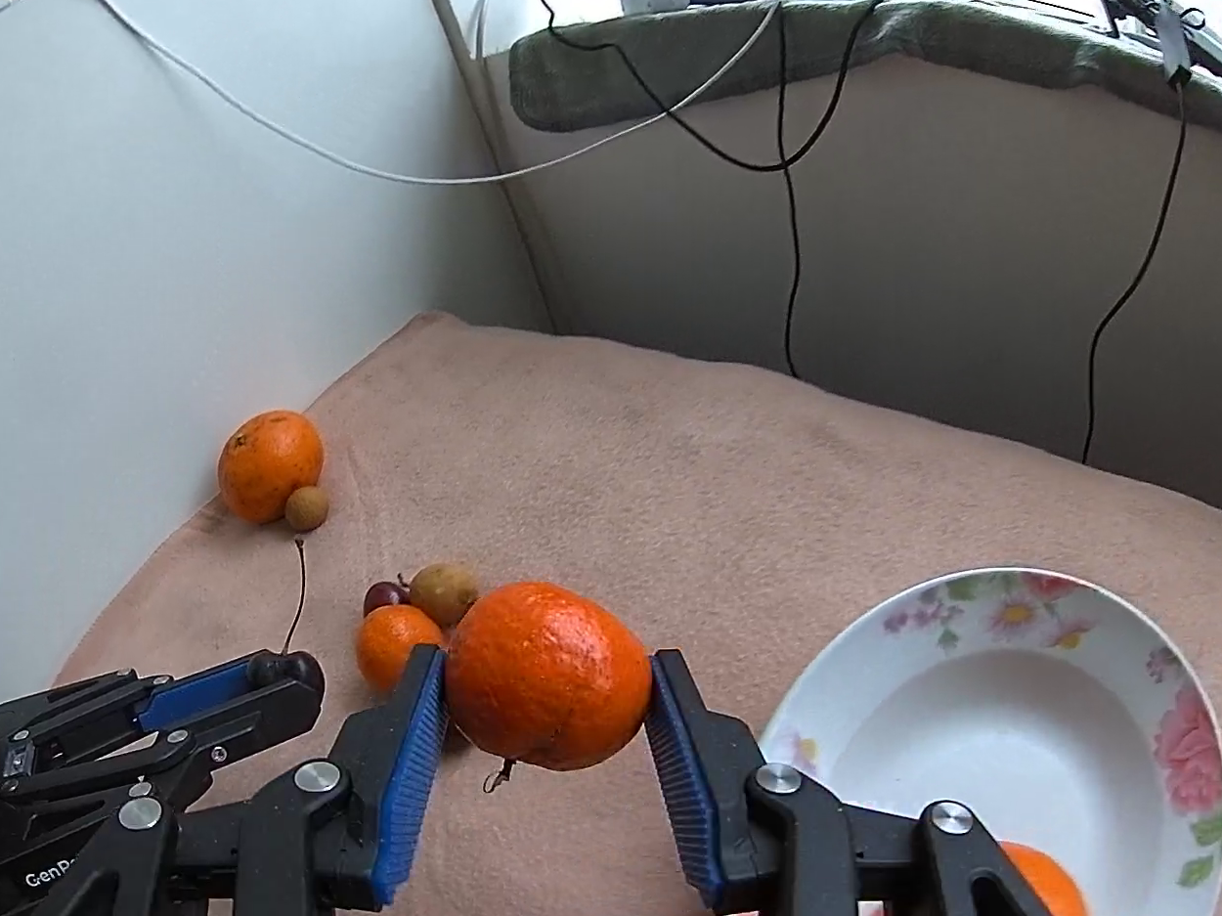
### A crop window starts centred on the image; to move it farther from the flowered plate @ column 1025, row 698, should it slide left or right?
left

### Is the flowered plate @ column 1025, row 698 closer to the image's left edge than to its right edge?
no

